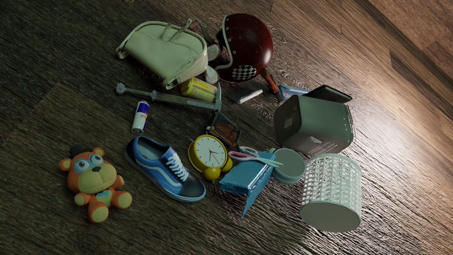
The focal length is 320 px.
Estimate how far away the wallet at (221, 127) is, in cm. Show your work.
Edges: (214, 110), (238, 149)
Actual size: about 14.1 cm
Size in pixels = sqrt((238 - 214)^2 + (149 - 110)^2) = 46 px
Depth = focal length * actual size / size in pixels = 320 * 14.1 / 46 = 98.1 cm
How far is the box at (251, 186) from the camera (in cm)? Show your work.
Edges: (273, 153), (241, 218)
Actual size: about 21.1 cm
Size in pixels = sqrt((273 - 241)^2 + (218 - 153)^2) = 72 px
Depth = focal length * actual size / size in pixels = 320 * 21.1 / 72 = 93.8 cm
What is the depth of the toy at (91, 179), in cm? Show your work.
Edges: (70, 148), (108, 215)
Actual size: about 16.7 cm
Size in pixels = sqrt((108 - 70)^2 + (215 - 148)^2) = 77 px
Depth = focal length * actual size / size in pixels = 320 * 16.7 / 77 = 69.4 cm
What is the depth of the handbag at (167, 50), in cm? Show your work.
Edges: (115, 51), (207, 51)
Actual size: about 26.1 cm
Size in pixels = 207 - 115 = 92 px
Depth = focal length * actual size / size in pixels = 320 * 26.1 / 92 = 90.8 cm
